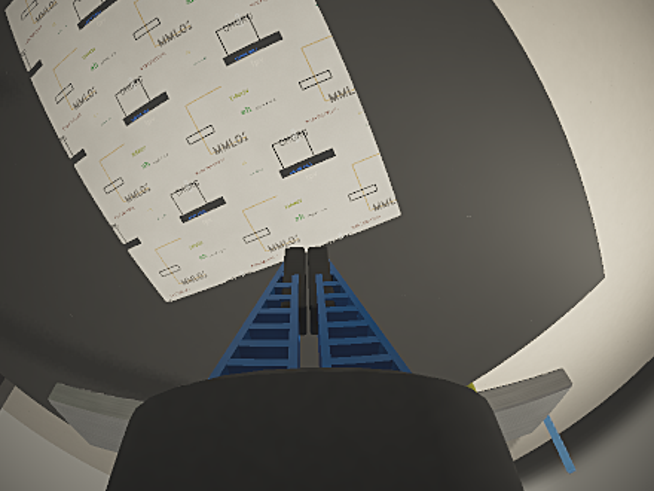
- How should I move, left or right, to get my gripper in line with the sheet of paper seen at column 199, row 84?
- left
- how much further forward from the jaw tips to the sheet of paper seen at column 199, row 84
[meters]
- 0.11 m
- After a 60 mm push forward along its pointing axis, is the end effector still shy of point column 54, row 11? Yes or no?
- yes
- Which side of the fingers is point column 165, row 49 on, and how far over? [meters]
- left by 0.09 m
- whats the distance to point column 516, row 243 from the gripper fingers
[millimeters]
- 223 mm
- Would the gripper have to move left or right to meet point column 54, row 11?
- left
